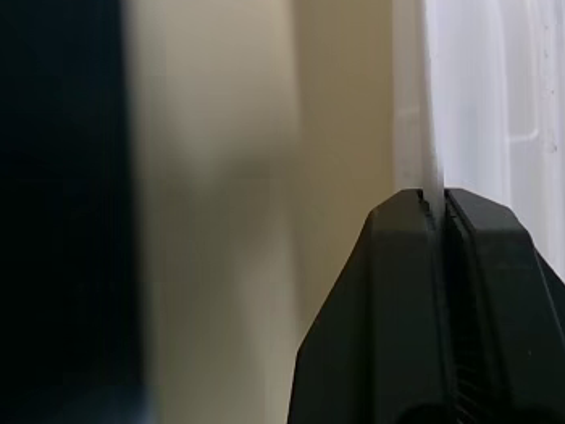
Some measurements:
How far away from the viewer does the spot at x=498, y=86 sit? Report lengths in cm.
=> 17.0
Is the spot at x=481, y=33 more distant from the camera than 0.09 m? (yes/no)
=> Yes
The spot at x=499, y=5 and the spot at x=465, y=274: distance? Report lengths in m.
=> 0.126
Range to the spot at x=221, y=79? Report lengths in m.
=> 0.107
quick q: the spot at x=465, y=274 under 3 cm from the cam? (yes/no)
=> No
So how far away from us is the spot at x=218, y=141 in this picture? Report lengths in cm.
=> 10.5
